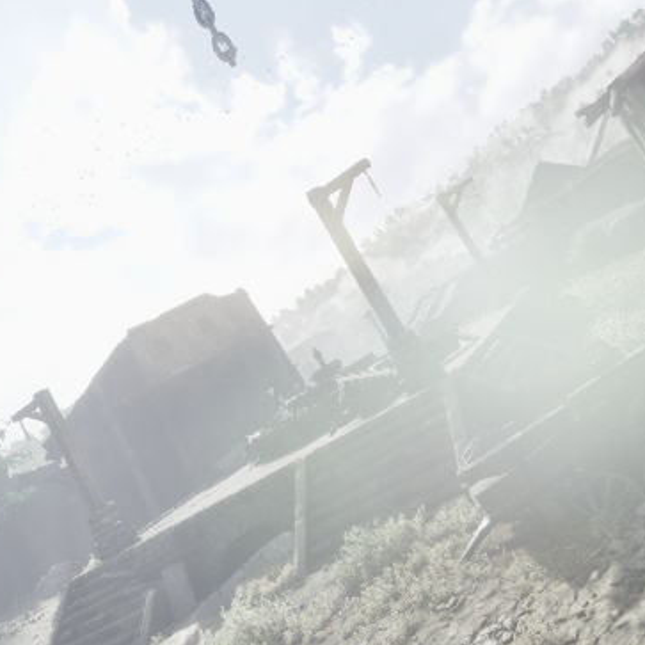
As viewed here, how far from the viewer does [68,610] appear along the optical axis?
15966mm

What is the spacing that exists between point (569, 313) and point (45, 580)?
2697 cm

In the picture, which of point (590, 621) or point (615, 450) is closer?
point (590, 621)

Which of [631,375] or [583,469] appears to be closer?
[631,375]

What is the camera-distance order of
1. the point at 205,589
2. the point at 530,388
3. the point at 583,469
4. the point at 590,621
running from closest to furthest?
the point at 590,621 → the point at 583,469 → the point at 530,388 → the point at 205,589

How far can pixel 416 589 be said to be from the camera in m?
7.31

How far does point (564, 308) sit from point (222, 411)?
2027 cm

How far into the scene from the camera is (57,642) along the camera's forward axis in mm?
15490

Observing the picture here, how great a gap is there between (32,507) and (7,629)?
47.2 feet

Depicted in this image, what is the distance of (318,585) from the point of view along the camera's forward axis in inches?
390

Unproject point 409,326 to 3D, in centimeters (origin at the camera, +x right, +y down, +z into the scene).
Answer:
(626, 10, 3942)

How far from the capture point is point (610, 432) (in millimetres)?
6571

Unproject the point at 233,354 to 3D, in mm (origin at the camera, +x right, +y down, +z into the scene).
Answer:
(-4779, 1598, 33933)

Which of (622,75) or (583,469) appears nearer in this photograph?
(583,469)

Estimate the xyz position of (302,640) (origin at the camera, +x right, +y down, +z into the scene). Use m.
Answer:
(-0.17, 4.11, 8.18)

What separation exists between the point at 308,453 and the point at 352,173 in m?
5.86

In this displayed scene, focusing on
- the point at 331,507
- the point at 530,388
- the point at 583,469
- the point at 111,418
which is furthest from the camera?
the point at 111,418

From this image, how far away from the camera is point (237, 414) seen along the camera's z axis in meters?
33.1

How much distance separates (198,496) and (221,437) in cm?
1337

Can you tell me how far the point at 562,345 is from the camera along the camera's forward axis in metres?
15.8

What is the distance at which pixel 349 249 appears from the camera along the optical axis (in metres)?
11.9

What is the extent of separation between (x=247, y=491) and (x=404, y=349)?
4.69 meters

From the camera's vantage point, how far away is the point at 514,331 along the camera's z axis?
15.3 meters
